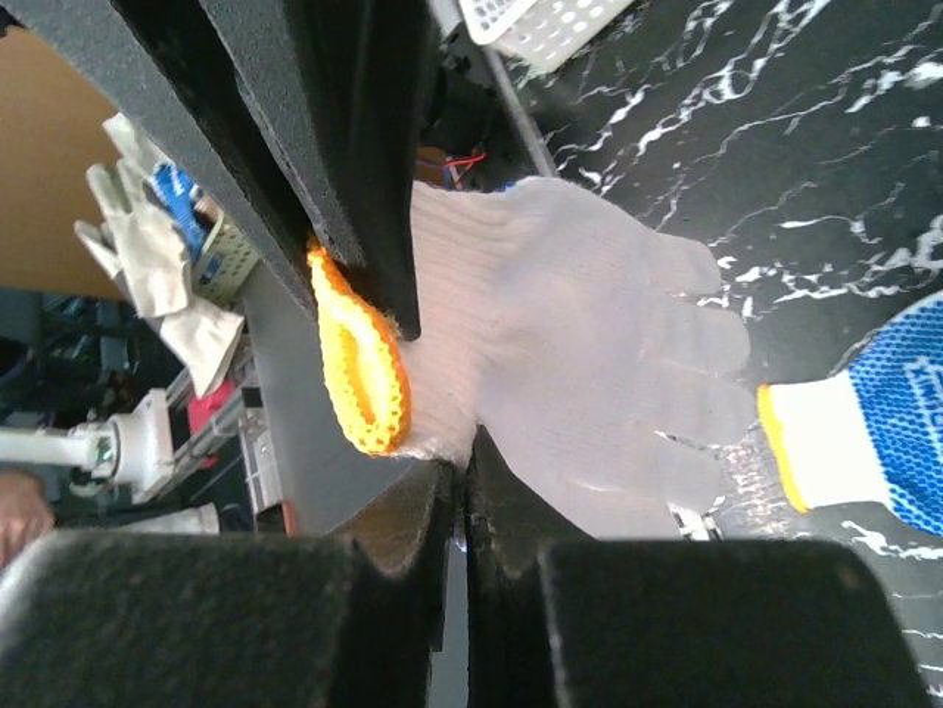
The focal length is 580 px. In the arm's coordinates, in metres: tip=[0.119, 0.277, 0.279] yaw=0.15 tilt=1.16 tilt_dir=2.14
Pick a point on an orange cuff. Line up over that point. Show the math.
Orange cuff: at (364, 375)
Going straight down, the gripper lands at: (768, 434)
Gap right in the picture: about 0.020 m (as if seen from straight overhead; perspective puts the point's pixel left of the landing spot)
Gap up in the picture: about 0.010 m
Picture right, in the arm's axes = (cos(yaw), sin(yaw)) = (cos(0.15), sin(0.15)) = (0.989, 0.149)
Picture up, in the arm's axes = (-sin(yaw), cos(yaw)) = (-0.149, 0.989)
Move = gap right * picture right + gap up * picture up = 0.020 * (0.989, 0.149) + 0.010 * (-0.149, 0.989) = (0.018, 0.013) m
New position = tip + move = (0.119, 0.277) + (0.018, 0.013) = (0.137, 0.290) m
Distance to move = sqrt(0.018^2 + 0.013^2) = 0.022 m
Lined up before moving (within 0.02 m)? 0.022 >= 0.02, so no
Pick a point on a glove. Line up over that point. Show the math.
Glove: at (852, 435)
Going straight down, the gripper lands at: (768, 434)
Gap right in the picture: about 0.042 m
Gap up in the picture: about -0.001 m
Picture right, in the arm's axes = (cos(yaw), sin(yaw)) = (cos(0.15), sin(0.15)) = (0.989, 0.149)
Picture up, in the arm's axes = (-sin(yaw), cos(yaw)) = (-0.149, 0.989)
Move = gap right * picture right + gap up * picture up = 0.042 * (0.989, 0.149) + (-0.001) * (-0.149, 0.989) = (0.042, 0.005) m
New position = tip + move = (0.119, 0.277) + (0.042, 0.005) = (0.161, 0.282) m
Distance to move = sqrt(0.042^2 + 0.005^2) = 0.042 m
Lined up before moving (within 0.02 m)? 0.042 >= 0.02, so no
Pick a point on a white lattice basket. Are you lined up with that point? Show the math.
White lattice basket: at (541, 33)
Going straight down, the gripper lands at: (768, 434)
Gap right in the picture: about -0.121 m
Gap up in the picture: about 0.285 m
Picture right, in the arm's axes = (cos(yaw), sin(yaw)) = (cos(0.15), sin(0.15)) = (0.989, 0.149)
Picture up, in the arm's axes = (-sin(yaw), cos(yaw)) = (-0.149, 0.989)
Move = gap right * picture right + gap up * picture up = -0.121 * (0.989, 0.149) + 0.285 * (-0.149, 0.989) = (-0.162, 0.264) m
New position = tip + move = (0.119, 0.277) + (-0.162, 0.264) = (-0.043, 0.541) m
Distance to move = sqrt((-0.162)^2 + 0.264^2) = 0.310 m
Lined up (within 0.02 m)? 0.310 >= 0.02, so no
